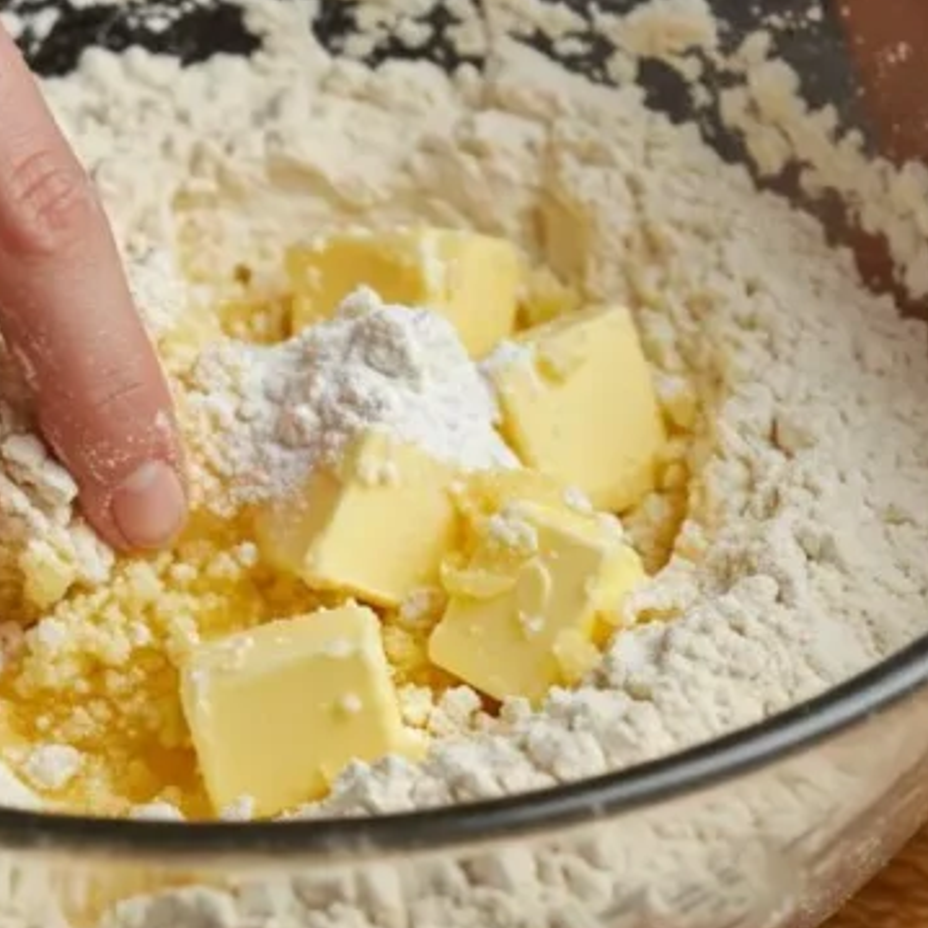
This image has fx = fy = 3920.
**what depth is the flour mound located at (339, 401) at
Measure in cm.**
47.2 centimeters.

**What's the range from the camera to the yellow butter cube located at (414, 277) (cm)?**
50.2 centimeters.

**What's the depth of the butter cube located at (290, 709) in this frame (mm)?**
439 millimeters.

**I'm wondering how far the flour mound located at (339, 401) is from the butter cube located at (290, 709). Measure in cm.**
4.8 centimeters.

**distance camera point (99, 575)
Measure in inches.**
18.3 inches.

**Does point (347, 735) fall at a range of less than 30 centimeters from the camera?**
No.

